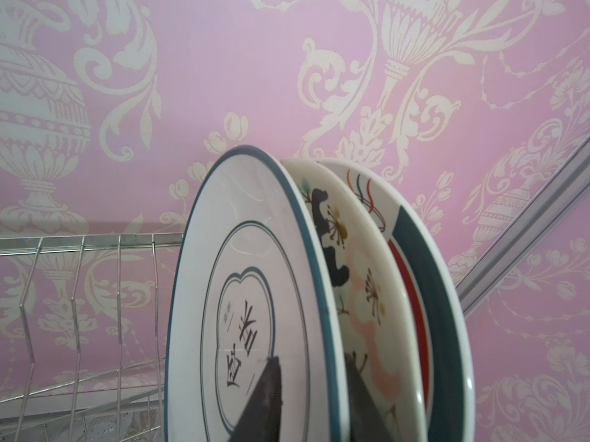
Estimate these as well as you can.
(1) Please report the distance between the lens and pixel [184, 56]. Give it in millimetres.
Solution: Approx. 211 millimetres.
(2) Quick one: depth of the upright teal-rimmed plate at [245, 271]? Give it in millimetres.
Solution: Approx. 167 millimetres.
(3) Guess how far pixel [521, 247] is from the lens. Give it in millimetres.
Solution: Approx. 416 millimetres.
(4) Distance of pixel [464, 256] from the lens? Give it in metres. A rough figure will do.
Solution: Approx. 0.45 metres.
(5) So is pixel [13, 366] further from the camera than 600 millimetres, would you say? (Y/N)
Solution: N.
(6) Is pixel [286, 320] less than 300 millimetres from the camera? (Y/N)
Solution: Y.
